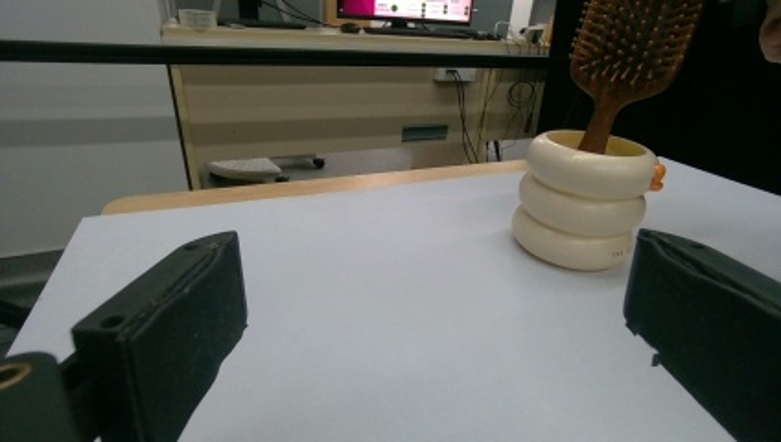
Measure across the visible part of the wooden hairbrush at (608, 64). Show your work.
Real size ≈ 7.9 cm
Edges: (572, 53), (669, 84)
Apparent size = sqrt((669 - 572)^2 + (84 - 53)^2) = 102 px
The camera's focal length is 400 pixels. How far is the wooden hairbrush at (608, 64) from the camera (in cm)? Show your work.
Distance = focal length * real size / apparent size = 400 * 7.9 / 102 = 31.0 cm
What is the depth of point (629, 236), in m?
0.331
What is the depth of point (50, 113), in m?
1.114
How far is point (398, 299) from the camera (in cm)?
29.1
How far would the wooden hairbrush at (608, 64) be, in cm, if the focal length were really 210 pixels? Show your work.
Distance = focal length * real size / apparent size = 210 * 7.9 / 102 = 16.3 cm
